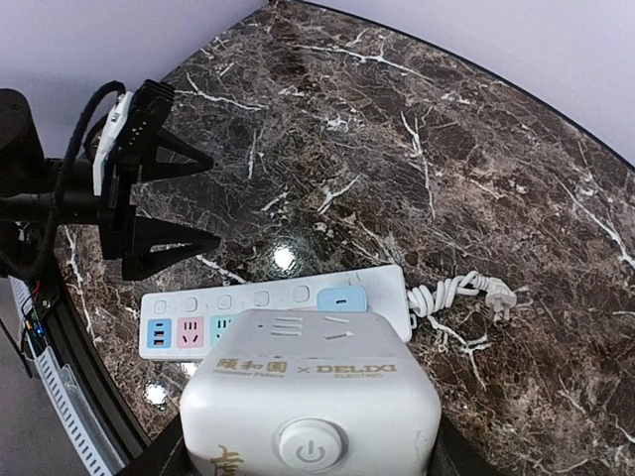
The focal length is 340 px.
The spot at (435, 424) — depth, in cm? 6.4cm
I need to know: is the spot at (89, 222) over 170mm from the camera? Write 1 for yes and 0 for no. 1
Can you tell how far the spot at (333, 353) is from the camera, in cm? 7.9cm
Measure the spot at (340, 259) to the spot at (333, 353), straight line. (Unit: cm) 29.9cm
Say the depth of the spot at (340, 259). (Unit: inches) 14.8in
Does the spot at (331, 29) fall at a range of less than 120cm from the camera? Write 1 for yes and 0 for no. 1
